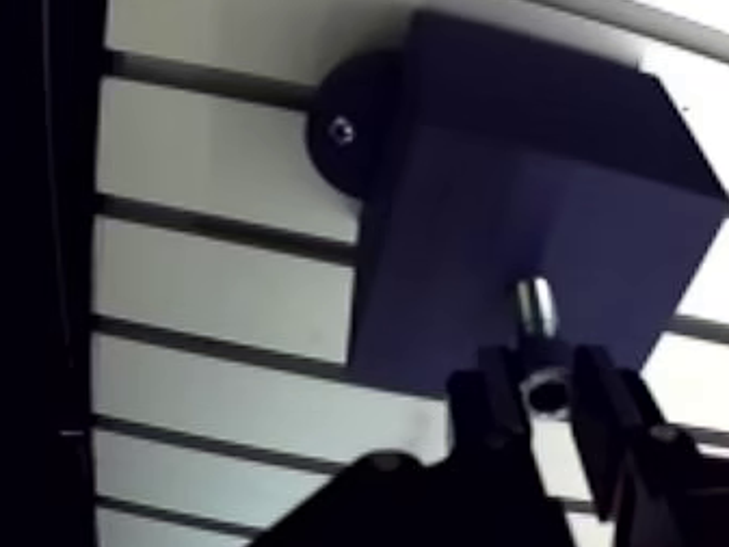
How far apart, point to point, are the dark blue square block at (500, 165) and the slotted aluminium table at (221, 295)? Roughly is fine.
0.14 metres
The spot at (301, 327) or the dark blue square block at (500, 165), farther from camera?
the spot at (301, 327)
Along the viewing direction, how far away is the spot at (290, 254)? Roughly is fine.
0.28 metres
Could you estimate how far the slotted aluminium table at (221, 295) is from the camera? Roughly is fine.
0.28 metres
